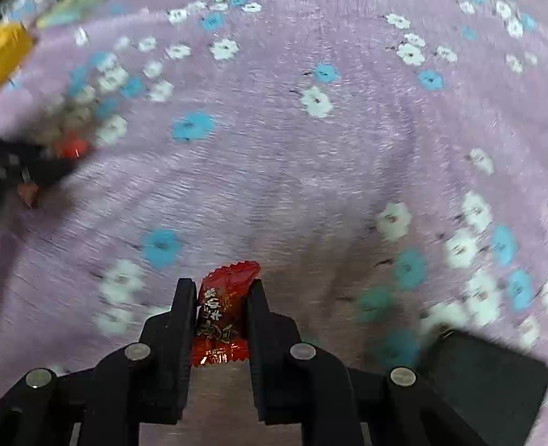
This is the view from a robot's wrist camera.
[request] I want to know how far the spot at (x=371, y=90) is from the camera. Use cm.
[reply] Estimated at 20.4 centimeters.
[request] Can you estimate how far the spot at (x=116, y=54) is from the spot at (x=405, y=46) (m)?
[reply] Approximately 0.254 meters.
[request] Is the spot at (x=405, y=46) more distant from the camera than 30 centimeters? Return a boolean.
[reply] false
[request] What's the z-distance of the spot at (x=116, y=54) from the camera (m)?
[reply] 0.249 meters from the camera.
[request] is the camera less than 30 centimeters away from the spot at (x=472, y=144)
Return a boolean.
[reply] true
